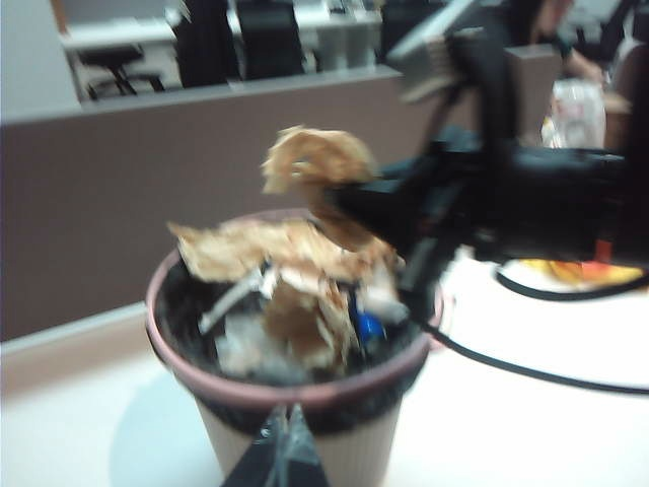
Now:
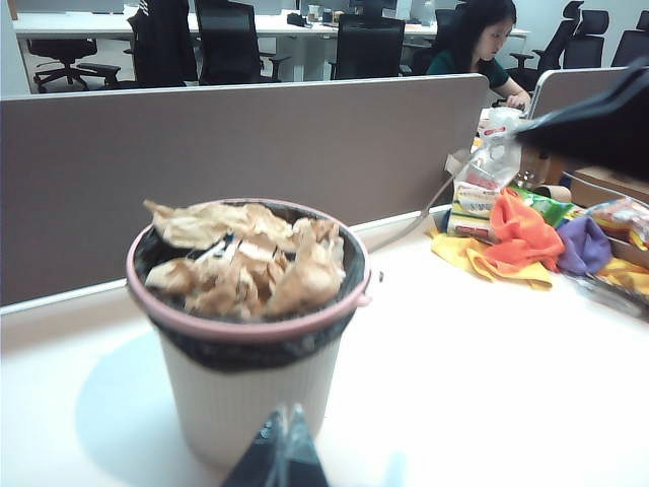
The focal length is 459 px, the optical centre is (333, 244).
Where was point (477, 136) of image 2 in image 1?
[547, 114]
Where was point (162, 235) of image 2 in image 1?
[189, 266]
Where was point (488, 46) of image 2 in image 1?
[549, 15]
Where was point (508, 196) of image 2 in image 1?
hidden
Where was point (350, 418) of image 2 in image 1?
[419, 466]
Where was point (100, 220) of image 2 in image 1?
[135, 241]
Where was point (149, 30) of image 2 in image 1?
[191, 35]
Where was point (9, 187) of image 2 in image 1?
[34, 211]
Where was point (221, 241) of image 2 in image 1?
[258, 270]
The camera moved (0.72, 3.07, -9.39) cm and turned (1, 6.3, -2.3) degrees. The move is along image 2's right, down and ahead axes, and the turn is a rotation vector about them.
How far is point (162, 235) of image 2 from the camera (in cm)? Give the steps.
Match in image 1: (189, 266)
Lens distortion: small
Corrected for the turn = (189, 266) rotated by (-1, -6.3, 2.3) degrees = (130, 268)
Shift in y = 268 - 235 = 33 px
Pixels from centre = 268 - 244 = 24 px
Depth = (focal length * move down - pixels from centre * move ahead) / shift = (459 * 3.07 - 24 * (-9.39)) / 33 = (1409.13 - (-225.36)) / 33 = 1634.49 / 33 = 49.5 cm
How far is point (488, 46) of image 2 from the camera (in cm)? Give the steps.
Match in image 1: (549, 15)
Lens distortion: small
Corrected for the turn = (549, 15) rotated by (-1, -6.3, 2.3) degrees = (497, 42)
Shift in x = 497 - 488 = 9 px, too small to triangulate
Depth by eye ~ 198.0 cm
